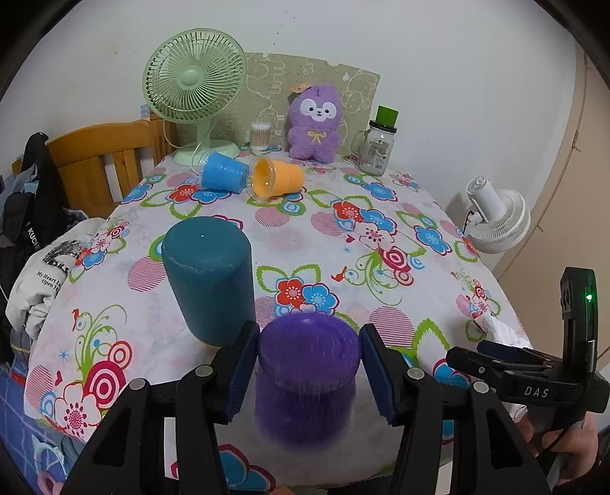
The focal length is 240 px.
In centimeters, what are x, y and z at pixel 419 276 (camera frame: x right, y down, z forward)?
(16.0, 1.5, 30.6)

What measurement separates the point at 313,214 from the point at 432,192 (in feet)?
2.118

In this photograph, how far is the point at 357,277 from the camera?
286 millimetres

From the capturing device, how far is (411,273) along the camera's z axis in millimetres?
307

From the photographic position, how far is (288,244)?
30.8cm

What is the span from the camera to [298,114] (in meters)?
0.497

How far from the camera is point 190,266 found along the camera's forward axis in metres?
0.122

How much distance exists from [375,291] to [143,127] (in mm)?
715

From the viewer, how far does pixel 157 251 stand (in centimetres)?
26.2

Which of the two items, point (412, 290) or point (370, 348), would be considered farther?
point (412, 290)

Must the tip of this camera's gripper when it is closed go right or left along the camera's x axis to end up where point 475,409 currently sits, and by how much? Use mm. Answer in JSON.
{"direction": "right", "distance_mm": 56}

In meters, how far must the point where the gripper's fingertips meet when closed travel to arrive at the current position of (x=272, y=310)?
0.108

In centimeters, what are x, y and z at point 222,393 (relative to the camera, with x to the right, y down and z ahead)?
(-2.9, 4.4, 6.9)

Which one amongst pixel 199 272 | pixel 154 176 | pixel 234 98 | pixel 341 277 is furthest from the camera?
pixel 154 176

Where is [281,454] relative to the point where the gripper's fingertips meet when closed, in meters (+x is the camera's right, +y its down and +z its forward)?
(-0.019, 0.110, 0.005)

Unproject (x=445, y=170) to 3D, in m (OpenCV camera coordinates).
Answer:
(0.508, -0.350, 0.702)

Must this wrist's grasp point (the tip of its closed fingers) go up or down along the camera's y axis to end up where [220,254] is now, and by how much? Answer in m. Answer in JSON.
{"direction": "up", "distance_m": 0.041}

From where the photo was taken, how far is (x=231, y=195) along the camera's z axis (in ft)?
1.252

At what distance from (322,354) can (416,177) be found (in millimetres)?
807

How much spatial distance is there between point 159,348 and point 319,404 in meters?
0.164

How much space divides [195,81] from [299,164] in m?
0.317

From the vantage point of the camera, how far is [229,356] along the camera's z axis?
0.087m

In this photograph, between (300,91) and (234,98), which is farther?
(300,91)

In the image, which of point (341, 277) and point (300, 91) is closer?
point (341, 277)

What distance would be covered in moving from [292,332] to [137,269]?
0.779ft

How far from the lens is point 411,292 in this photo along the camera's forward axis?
281mm

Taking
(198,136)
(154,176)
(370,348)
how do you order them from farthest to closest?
1. (198,136)
2. (154,176)
3. (370,348)
